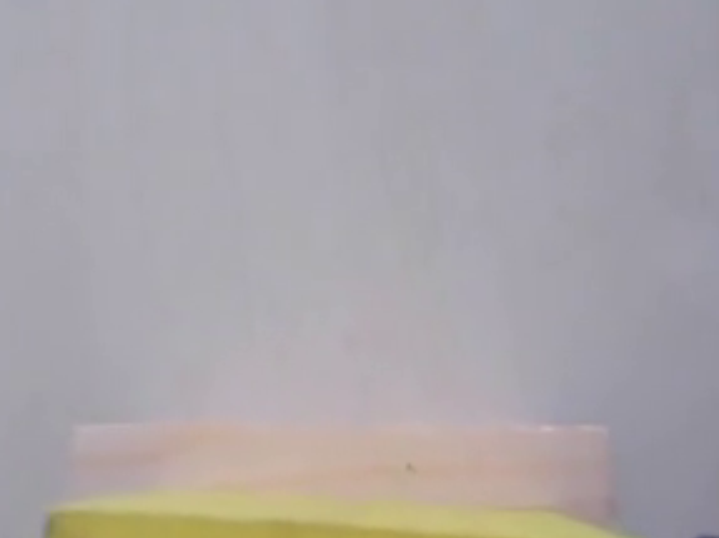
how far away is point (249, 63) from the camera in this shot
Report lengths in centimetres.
27.0cm.
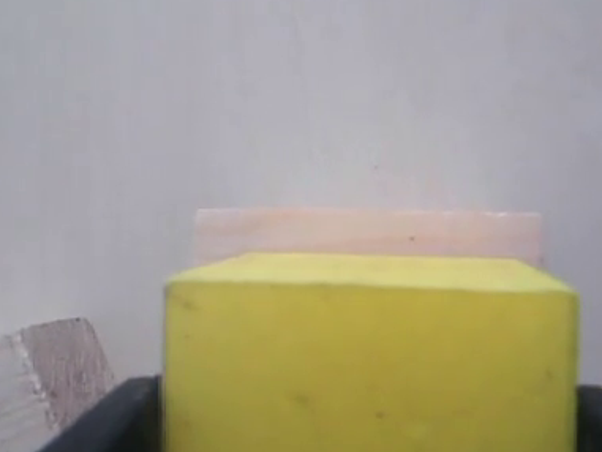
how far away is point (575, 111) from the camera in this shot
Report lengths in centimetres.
24.8cm.
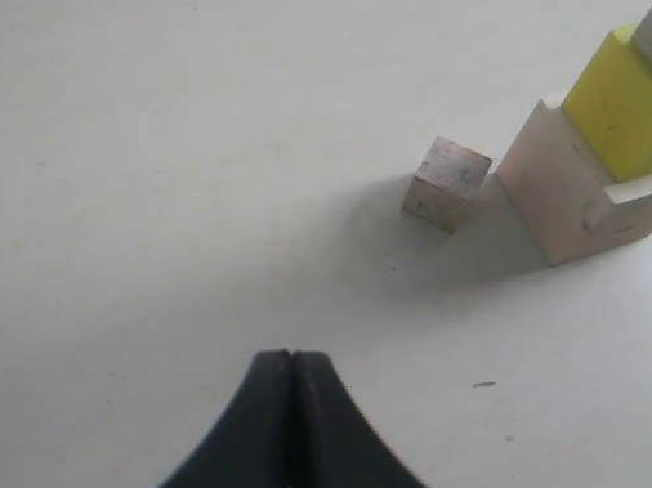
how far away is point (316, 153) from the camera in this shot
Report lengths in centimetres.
45.1cm.
